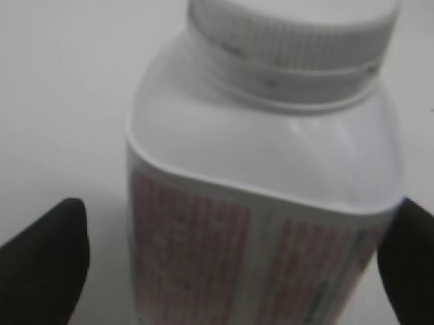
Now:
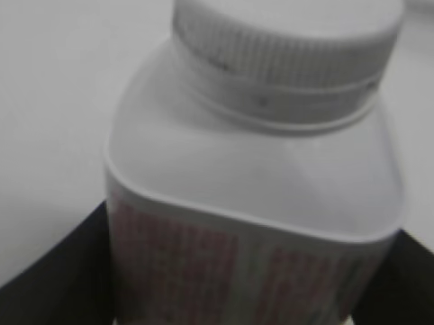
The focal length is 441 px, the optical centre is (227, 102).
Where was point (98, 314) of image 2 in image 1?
on the gripper
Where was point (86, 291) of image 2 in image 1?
on the gripper
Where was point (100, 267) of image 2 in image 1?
on the gripper
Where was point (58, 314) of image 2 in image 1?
on the gripper
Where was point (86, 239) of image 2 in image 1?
on the gripper
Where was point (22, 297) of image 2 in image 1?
on the gripper
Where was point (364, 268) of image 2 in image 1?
on the gripper
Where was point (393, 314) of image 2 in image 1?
on the gripper
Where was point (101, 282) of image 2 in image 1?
on the gripper
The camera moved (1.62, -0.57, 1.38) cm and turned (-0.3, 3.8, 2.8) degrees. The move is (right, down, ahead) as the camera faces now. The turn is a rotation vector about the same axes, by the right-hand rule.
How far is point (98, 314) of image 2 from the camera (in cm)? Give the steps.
In image 1: it moves with the camera, so can't triangulate
Estimated depth ≈ 9.5 cm
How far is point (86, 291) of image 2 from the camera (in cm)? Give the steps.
In image 1: it moves with the camera, so can't triangulate
Estimated depth ≈ 8.8 cm
